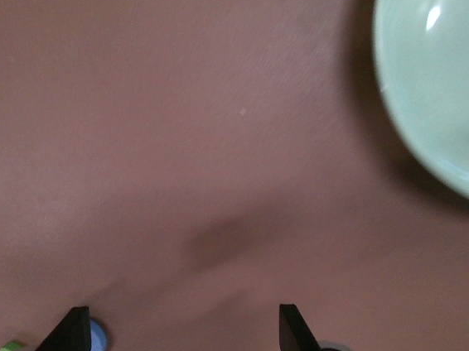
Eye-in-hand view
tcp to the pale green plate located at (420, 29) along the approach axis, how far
Around 0.028 m forward.
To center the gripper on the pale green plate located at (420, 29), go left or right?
Right, no doubt.
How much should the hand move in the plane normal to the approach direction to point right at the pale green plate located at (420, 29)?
It's 0.130 m right and 0.149 m up in the gripper's frame.
